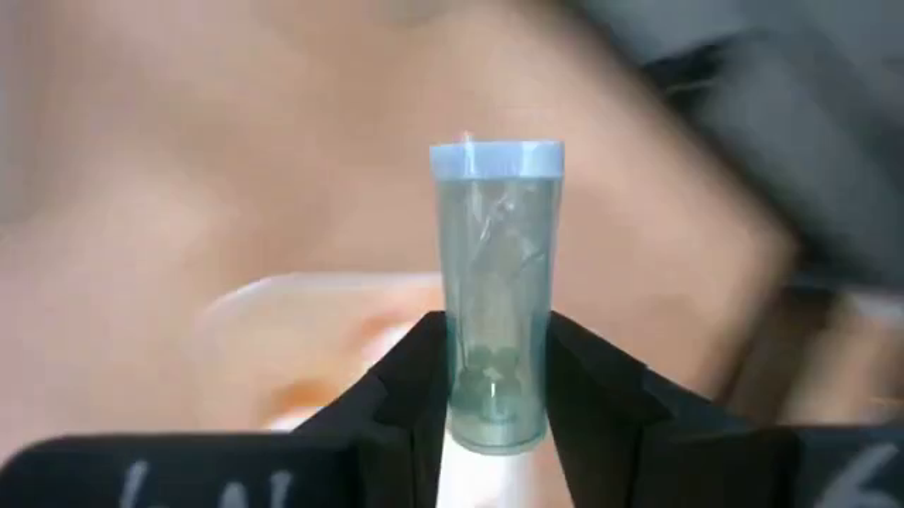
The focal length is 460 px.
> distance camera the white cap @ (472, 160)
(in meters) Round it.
Looks like 0.08 m.
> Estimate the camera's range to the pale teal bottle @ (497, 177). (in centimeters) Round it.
Somewhere near 8 cm.
